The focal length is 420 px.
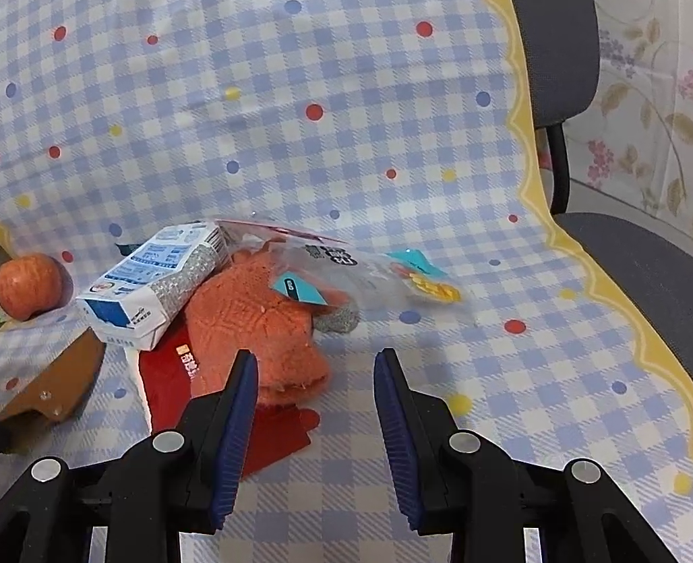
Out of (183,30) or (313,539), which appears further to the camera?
(183,30)

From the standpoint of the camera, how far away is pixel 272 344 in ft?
0.758

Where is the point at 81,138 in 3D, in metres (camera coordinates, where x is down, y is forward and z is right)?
(-0.129, 0.307, -0.240)

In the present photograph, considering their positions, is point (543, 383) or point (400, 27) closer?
point (543, 383)

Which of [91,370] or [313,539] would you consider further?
[91,370]

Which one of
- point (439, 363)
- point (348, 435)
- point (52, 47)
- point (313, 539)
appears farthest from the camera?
point (52, 47)

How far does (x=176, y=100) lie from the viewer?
1.052 ft

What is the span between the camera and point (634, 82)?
384 millimetres

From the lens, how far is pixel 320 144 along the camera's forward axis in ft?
1.190

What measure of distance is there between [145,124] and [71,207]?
11.8 centimetres

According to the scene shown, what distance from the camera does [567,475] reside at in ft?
0.217

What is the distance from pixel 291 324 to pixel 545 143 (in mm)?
341

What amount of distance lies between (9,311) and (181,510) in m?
0.414

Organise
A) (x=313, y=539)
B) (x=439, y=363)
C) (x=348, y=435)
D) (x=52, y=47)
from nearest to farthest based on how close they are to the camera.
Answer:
(x=313, y=539) < (x=348, y=435) < (x=439, y=363) < (x=52, y=47)

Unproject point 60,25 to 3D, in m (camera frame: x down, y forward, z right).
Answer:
(-0.237, 0.264, -0.263)

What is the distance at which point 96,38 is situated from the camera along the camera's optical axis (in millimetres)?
274

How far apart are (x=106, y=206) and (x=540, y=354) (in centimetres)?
38.6

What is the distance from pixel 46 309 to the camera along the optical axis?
14.03 inches

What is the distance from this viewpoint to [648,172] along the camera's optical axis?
1.390 ft

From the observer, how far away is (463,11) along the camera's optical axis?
31.7 cm

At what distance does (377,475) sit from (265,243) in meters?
0.178

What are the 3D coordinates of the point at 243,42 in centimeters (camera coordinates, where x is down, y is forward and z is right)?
(-20.8, 31.2, -8.7)

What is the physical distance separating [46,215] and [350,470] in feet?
1.242
